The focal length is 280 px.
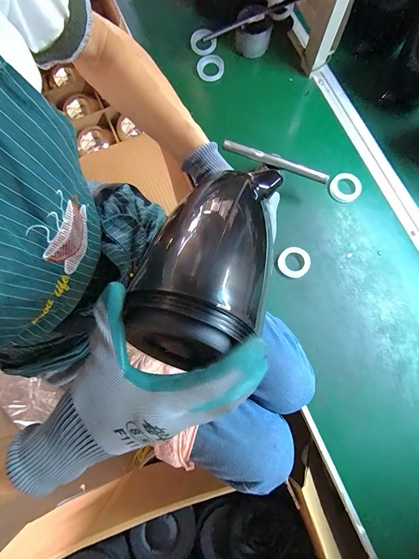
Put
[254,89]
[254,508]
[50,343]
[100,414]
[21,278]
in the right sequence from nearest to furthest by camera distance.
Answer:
1. [100,414]
2. [21,278]
3. [50,343]
4. [254,508]
5. [254,89]

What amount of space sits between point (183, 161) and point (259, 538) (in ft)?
2.14

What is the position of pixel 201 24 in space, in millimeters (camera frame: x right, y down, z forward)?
(-18, -588, 652)

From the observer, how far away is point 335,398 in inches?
19.39

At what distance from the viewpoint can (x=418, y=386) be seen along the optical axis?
49.5cm

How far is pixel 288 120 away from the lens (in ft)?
2.06

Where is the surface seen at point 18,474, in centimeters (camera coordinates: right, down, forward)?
(-13.6, 13.9, 20.1)

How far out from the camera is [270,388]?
382mm

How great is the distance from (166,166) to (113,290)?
48.4 centimetres

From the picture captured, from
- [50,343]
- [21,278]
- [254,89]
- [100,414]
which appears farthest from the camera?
[254,89]

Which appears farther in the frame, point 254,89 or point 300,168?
point 254,89

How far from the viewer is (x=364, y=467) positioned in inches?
18.63

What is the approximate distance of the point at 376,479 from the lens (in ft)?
1.54

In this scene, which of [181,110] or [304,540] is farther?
[304,540]

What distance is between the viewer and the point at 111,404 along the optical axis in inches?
7.91

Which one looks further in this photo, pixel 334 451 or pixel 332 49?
pixel 332 49

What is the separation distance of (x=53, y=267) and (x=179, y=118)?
0.23 meters

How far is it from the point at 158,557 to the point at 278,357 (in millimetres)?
450

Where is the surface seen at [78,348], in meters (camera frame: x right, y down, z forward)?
(-0.194, 0.103, 0.419)

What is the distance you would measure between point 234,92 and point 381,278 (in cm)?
51.8

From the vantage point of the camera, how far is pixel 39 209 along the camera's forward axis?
0.26m

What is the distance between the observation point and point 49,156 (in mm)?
248

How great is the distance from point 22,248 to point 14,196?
0.05 meters
